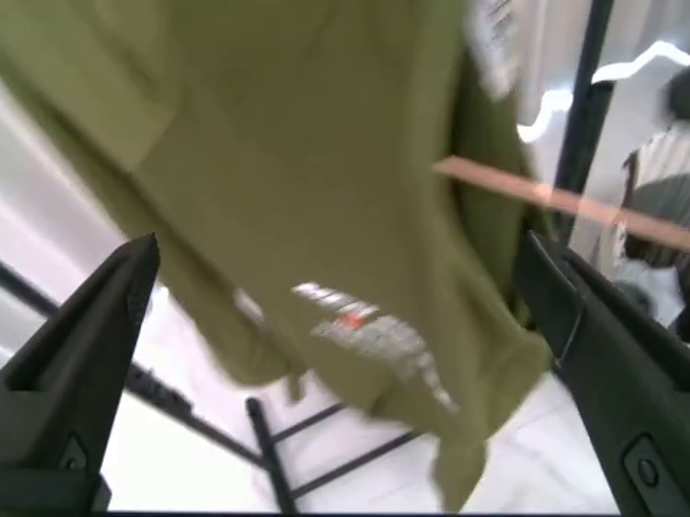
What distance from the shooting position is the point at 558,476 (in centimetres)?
102.4

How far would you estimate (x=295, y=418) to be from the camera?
1195mm

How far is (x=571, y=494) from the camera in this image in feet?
3.28

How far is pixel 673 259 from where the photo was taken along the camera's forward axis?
1152mm

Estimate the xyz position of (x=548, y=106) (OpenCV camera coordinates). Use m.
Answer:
(0.661, -0.496, 1.580)

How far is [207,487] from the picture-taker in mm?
1144

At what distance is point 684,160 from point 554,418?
603mm

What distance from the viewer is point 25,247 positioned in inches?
44.77

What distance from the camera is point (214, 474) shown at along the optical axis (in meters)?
1.16

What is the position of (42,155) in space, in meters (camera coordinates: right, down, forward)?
(-0.699, -0.239, 1.002)

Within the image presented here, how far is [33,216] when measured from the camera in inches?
42.83

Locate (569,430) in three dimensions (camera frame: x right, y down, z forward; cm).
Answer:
(49.8, 38.3, 107.4)

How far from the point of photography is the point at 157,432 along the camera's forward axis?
1.25 meters

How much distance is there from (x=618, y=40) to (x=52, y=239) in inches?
70.34

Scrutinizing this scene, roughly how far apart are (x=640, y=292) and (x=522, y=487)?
21.67 inches

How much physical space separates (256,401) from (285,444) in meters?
0.14

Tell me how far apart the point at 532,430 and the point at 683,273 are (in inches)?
20.06

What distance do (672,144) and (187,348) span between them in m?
1.29
